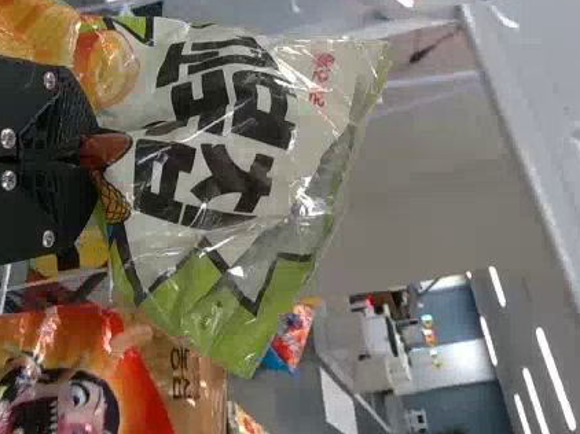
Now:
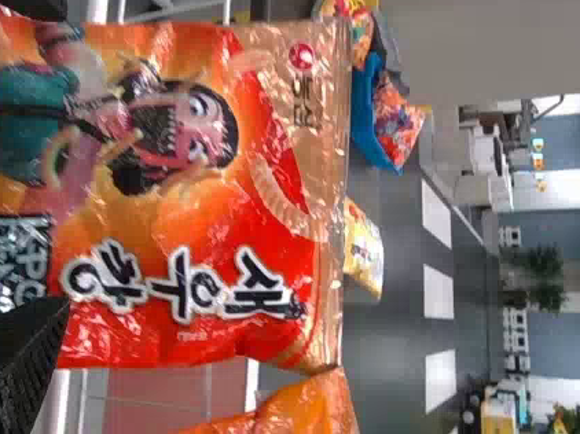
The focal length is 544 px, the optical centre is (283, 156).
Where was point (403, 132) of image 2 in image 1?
[293, 332]
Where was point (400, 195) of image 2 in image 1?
[298, 392]
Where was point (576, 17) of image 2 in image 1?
[435, 211]
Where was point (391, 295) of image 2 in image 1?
out of view
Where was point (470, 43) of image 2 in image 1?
[348, 238]
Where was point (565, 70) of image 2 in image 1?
[435, 257]
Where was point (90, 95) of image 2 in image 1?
out of view
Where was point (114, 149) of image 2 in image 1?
out of view
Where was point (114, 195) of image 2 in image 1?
out of view
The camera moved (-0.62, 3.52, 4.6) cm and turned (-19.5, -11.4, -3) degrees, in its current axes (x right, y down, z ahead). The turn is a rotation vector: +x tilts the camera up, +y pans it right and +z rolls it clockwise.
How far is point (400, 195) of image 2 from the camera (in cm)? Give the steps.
In image 1: (298, 392)
Lens distortion: small
With the camera's turn undone = (298, 392) rotated by (19.5, 11.4, 3) degrees = (396, 199)
Disparity in x = 396 - 400 = -4 px, too small to triangulate
Depth ~ 501.2 cm
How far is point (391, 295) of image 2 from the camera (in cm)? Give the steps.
In image 1: out of view, so can't triangulate
Depth ~ 448.6 cm
